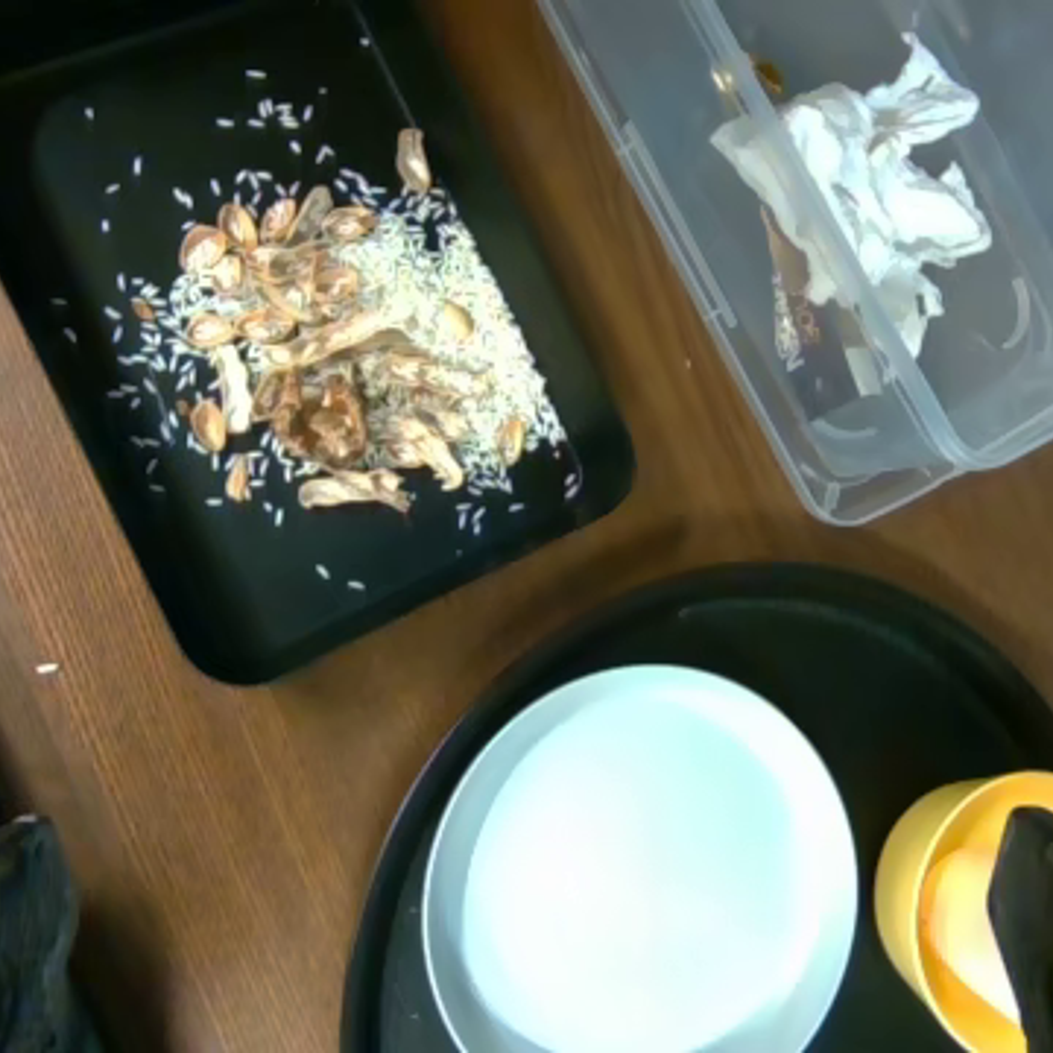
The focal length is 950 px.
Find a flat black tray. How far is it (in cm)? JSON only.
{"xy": [42, 176], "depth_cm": 36.7}
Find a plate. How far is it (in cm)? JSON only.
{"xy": [644, 861], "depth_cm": 40.0}
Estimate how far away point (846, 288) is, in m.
0.36
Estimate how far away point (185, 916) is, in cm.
35.6
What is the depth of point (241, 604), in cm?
37.2
